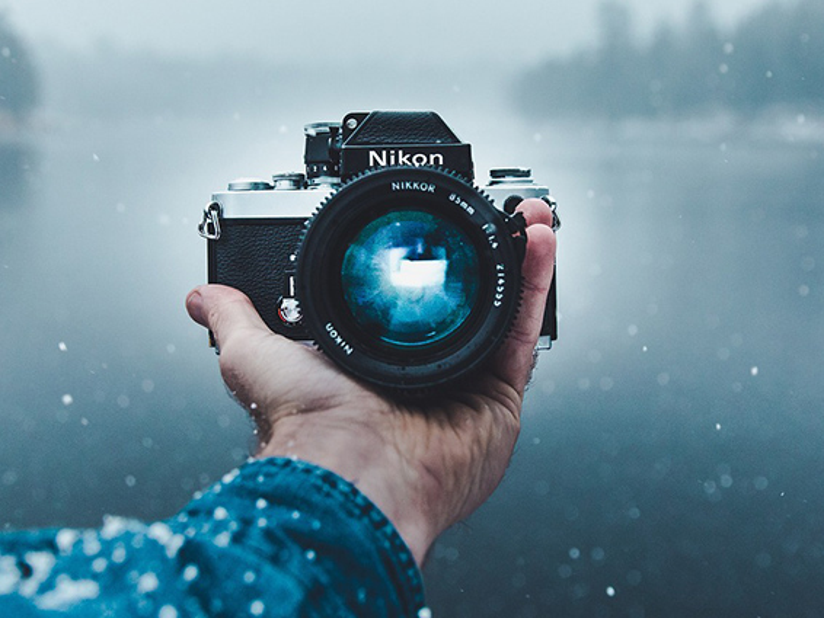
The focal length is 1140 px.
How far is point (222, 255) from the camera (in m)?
0.537
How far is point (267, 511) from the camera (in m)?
0.328
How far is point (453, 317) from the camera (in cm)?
44.1
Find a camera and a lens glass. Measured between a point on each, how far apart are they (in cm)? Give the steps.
Camera: at (382, 249), depth ≈ 44.0 cm
Lens glass: at (409, 278), depth ≈ 44.1 cm
Gap across the image ≈ 1.5 cm
Depth gap = 44.1 − 44.0 = 0.1 cm
Total distance = √(gap across the image² + depth gap²) = √(1.5² + 0.1²) = 1.5 cm
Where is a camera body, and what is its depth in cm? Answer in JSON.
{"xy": [332, 170], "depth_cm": 56.7}
